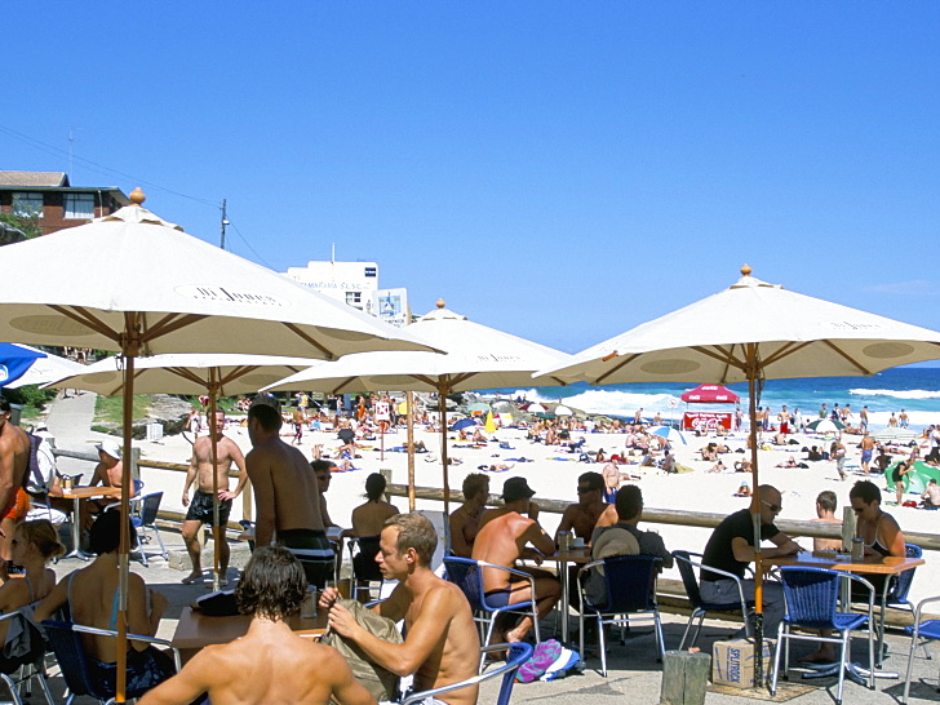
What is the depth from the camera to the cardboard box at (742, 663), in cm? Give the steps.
Opposite edges: (712, 663), (770, 663)
True span parallel to the image plane ≈ 33.4 cm
Span in the image = 770 - 712 = 58 px
Focal length ≈ 1080 px
Distance = focal length · true span / span in the image = 1080 · 33.4 / 58 = 621.9 cm
